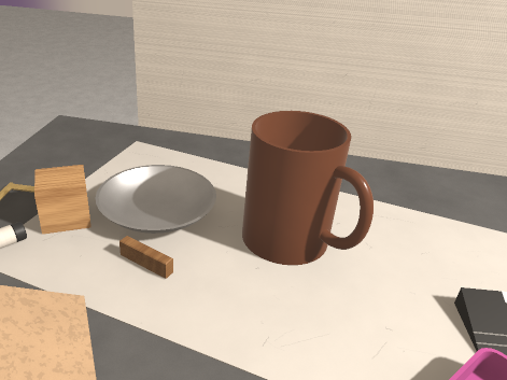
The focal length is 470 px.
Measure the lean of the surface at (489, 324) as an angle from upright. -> ~74 degrees
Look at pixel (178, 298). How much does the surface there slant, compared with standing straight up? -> ~90 degrees
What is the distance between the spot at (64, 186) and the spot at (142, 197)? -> ~8.7 cm
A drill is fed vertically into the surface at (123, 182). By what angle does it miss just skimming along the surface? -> ~45 degrees
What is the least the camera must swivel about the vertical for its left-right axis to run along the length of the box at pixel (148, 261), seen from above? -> ~30 degrees
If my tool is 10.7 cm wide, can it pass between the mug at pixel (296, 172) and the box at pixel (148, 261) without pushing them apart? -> nope
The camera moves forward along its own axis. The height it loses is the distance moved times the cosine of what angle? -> ~58 degrees
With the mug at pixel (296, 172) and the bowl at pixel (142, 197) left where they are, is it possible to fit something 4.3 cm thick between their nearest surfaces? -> nope
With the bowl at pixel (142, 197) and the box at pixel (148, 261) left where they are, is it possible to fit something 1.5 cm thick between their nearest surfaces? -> nope
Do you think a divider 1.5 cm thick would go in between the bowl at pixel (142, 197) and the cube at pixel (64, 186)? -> nope
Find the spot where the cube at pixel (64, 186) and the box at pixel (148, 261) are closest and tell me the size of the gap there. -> ~4.9 cm
